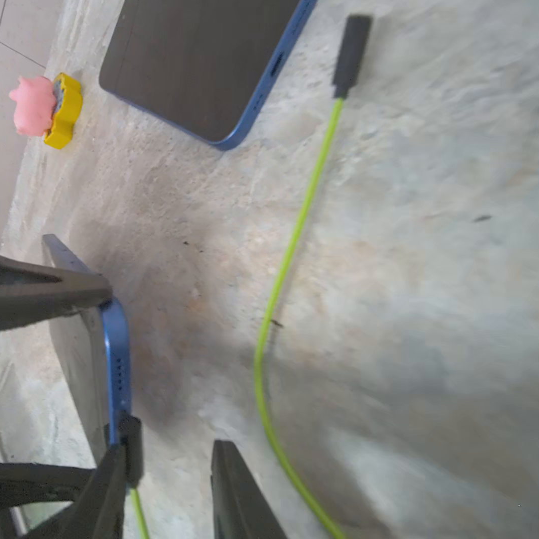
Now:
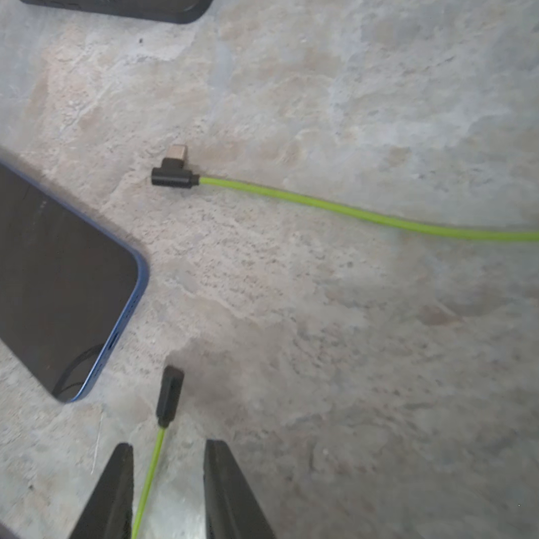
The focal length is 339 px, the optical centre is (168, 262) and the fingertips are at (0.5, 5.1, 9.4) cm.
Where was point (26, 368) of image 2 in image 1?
[184, 134]
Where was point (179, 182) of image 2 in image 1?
out of view
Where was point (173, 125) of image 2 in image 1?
out of view
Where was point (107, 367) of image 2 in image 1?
[268, 102]
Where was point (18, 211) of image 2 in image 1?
out of view
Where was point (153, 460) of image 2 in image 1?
[320, 165]
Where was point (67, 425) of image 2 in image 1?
[222, 176]
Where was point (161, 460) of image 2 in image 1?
[330, 164]
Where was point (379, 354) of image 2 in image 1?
out of view
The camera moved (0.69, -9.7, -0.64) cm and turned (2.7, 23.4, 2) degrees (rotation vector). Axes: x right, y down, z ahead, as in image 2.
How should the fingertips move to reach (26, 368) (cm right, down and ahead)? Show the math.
Same point in image 1: (184, 134)
Lens distortion: small
With the camera's turn undone = (184, 134) rotated by (-2.7, -23.4, -2) degrees = (36, 146)
Shift in y = 146 - 368 = -222 px
Pixels from centre = 146 - 262 = -116 px
Depth = (focal length × move down - pixels from centre × move ahead) / shift = (339 × (-9.7) - (-116) × (-0.64)) / (-222) = (-3288.3 - 74.24) / (-222) = -3362.54 / (-222) = 15.1 cm
Right of the camera ≈ -6.3 cm
Down from the camera ≈ 4.4 cm
Offset = (right, down, depth) - fingertips = (-6.3, 4.4, 15.1) - (0.5, 5.1, 9.4) = (-6.8, -0.7, 5.7) cm
Between the fingers? no
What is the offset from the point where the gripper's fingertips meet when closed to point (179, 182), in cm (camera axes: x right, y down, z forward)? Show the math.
Same point in image 1: out of view, so can't triangulate
Depth by eye ≈ 14.3 cm
Right of the camera ≈ 0.5 cm
Down from the camera ≈ -3.2 cm
Offset = (right, down, depth) - fingertips = (0.5, -3.2, 14.3) - (0.5, 5.1, 9.4) = (0.0, -8.3, 4.9) cm
Between the fingers? no
